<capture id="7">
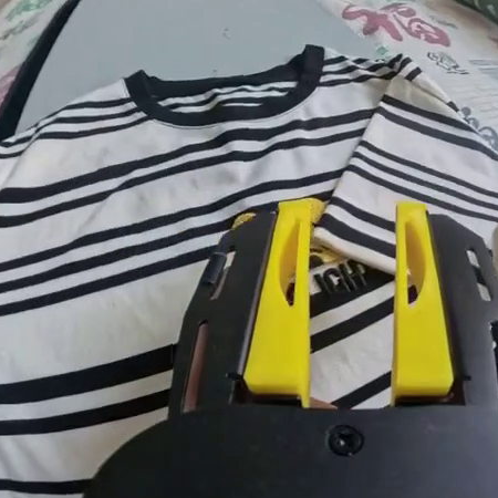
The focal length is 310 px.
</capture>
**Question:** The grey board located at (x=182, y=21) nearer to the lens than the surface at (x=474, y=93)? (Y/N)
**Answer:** N

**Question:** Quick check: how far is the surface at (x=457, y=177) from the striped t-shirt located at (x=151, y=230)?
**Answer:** ~354 millimeters

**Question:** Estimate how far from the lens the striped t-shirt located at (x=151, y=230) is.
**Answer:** ~303 millimeters

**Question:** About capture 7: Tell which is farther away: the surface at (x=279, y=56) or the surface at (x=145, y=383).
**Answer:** the surface at (x=279, y=56)

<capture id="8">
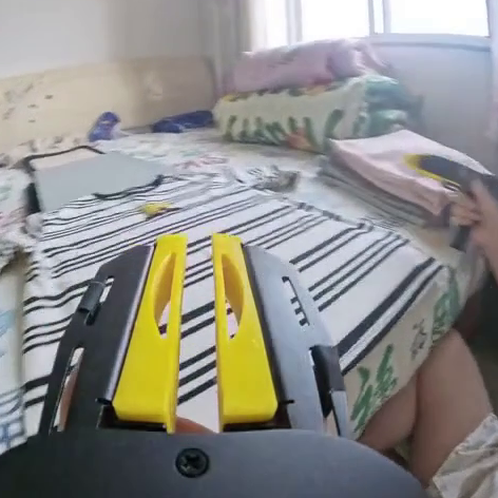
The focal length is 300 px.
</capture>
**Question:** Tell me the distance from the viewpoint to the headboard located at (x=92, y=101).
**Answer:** ~2505 millimeters

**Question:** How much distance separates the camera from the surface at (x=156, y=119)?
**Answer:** ~2988 millimeters

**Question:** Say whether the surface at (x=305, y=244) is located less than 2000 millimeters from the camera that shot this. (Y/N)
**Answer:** Y

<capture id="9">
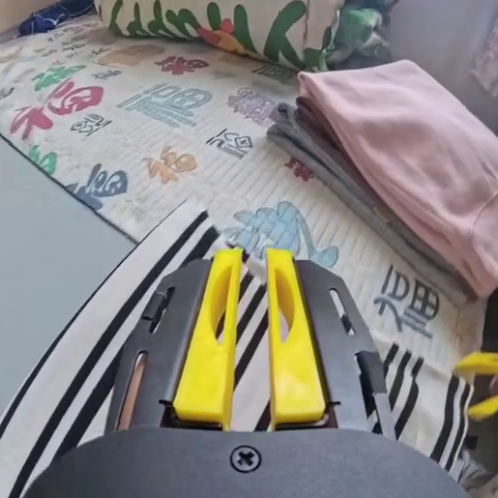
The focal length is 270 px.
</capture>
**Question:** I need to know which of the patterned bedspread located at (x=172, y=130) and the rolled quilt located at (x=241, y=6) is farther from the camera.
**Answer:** the rolled quilt

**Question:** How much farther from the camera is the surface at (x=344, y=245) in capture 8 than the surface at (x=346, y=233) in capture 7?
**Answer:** 361 millimeters

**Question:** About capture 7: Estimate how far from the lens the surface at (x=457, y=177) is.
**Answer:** ~314 millimeters

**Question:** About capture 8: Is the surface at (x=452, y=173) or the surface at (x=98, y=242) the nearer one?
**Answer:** the surface at (x=98, y=242)

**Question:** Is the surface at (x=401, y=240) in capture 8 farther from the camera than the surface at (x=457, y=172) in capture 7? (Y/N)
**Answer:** Y

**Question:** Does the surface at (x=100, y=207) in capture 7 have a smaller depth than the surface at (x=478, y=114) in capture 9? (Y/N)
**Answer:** Y

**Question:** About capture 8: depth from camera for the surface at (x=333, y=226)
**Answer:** ~724 millimeters

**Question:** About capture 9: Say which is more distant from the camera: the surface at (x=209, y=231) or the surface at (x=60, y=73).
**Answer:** the surface at (x=60, y=73)

